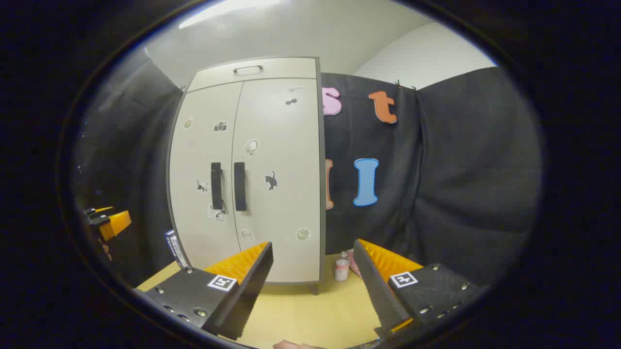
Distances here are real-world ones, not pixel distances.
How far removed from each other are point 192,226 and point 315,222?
431 millimetres

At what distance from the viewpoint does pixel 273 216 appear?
0.431 meters

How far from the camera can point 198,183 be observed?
396 mm

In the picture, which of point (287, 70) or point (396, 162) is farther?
point (396, 162)

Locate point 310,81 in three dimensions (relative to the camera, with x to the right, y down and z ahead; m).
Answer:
(-0.003, -0.366, 0.425)

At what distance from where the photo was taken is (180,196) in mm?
386

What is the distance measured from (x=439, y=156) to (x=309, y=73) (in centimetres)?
90.2

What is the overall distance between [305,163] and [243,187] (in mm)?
189

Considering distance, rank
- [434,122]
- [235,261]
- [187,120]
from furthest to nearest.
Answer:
[434,122] → [187,120] → [235,261]

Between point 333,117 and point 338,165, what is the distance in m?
0.343

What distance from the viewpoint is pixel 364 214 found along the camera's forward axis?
3.087 ft

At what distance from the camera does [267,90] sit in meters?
0.413

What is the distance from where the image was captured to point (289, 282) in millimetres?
474

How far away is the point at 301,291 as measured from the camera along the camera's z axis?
1.850 feet

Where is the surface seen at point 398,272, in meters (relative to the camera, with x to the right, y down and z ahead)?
(0.061, 0.075, 0.077)

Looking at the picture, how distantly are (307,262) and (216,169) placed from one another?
454 millimetres

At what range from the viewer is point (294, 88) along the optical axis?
0.420 metres

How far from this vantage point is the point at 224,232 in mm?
422

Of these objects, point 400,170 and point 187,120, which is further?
point 400,170

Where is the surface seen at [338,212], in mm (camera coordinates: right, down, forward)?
(170, 241, 934)

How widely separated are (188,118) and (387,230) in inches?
51.82

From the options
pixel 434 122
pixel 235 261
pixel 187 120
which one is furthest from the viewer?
pixel 434 122

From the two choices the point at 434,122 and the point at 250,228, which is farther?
the point at 434,122
